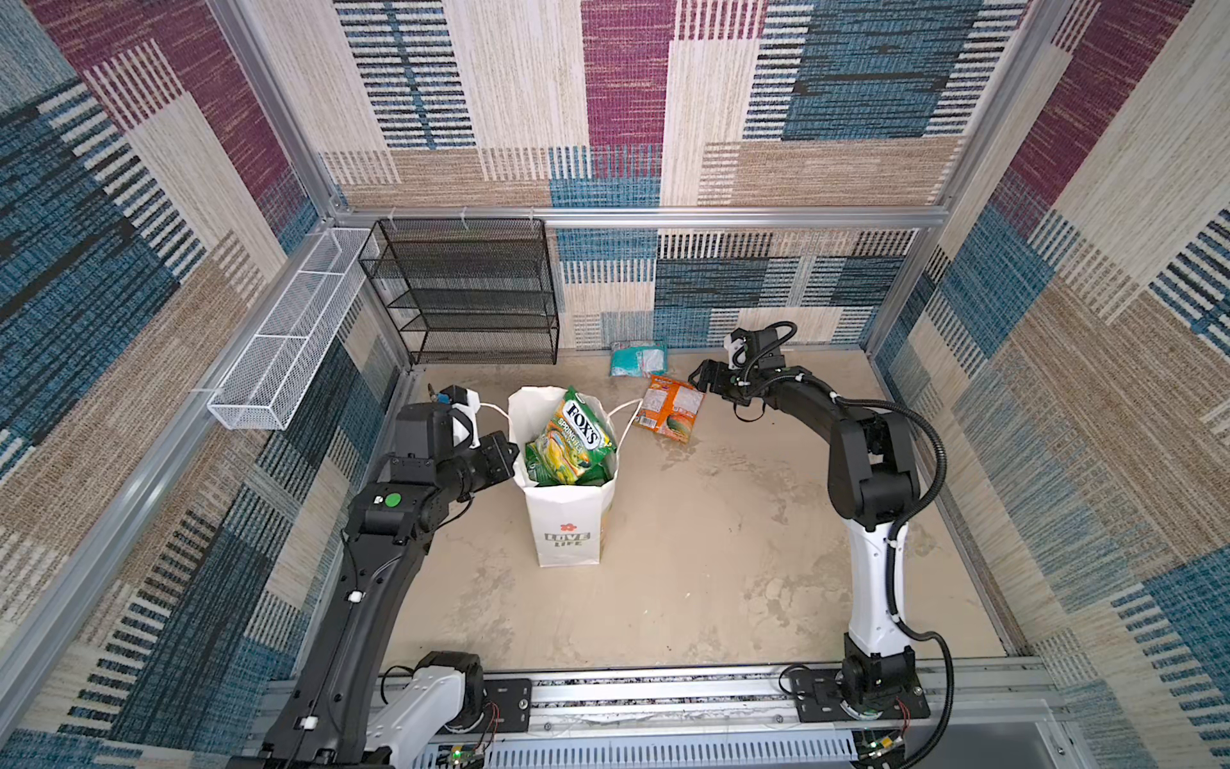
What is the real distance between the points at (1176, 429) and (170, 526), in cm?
123.8
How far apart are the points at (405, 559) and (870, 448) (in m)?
0.58
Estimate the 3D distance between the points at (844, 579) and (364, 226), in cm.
111.1
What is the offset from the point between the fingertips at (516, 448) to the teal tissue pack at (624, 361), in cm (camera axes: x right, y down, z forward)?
17.2, -17.0, 43.6
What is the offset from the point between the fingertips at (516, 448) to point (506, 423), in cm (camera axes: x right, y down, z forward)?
-1.8, -3.8, 1.3
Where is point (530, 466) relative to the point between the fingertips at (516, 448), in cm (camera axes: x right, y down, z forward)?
0.2, 4.1, 10.3
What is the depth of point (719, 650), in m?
0.80
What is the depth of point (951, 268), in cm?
98.5
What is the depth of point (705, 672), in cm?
78.9
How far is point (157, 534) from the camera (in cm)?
59.2
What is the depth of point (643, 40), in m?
0.75
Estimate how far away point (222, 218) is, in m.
0.70
